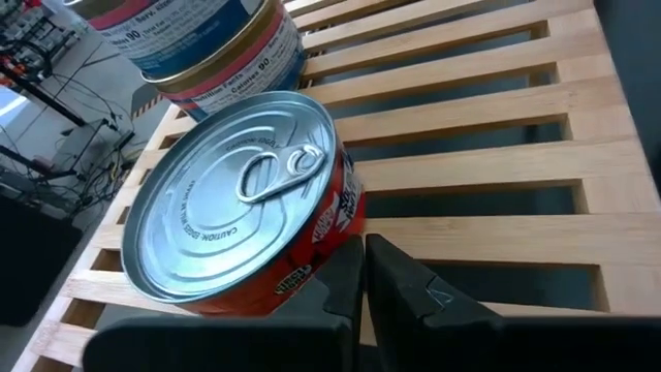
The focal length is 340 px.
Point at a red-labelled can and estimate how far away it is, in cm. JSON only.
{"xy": [240, 203], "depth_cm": 11.4}
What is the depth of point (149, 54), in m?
0.149
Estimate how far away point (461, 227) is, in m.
0.105
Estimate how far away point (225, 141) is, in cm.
13.7
